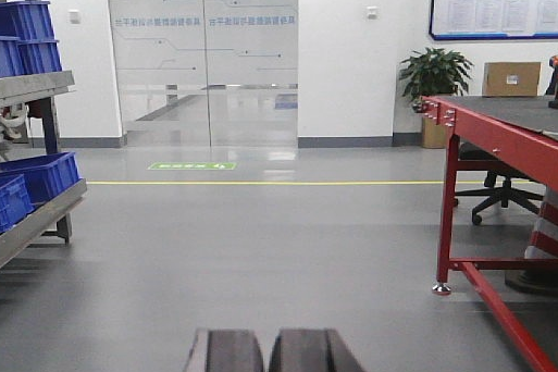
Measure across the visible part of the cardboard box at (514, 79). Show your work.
Physical size ≈ 24.6 cm
Endpoints: (484, 79), (538, 79)
Size in pixels = 538 − 484 = 54 px
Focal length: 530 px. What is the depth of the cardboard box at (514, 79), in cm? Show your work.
Depth = focal length × physical size ÷ size in pixels = 530 × 24.6 ÷ 54 = 241.4 cm
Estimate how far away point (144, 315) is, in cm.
213.8
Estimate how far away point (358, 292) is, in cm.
231.0
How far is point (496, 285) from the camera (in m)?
2.357
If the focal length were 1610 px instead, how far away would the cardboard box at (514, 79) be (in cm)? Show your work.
Depth = focal length × physical size ÷ size in pixels = 1610 × 24.6 ÷ 54 = 733.4 cm
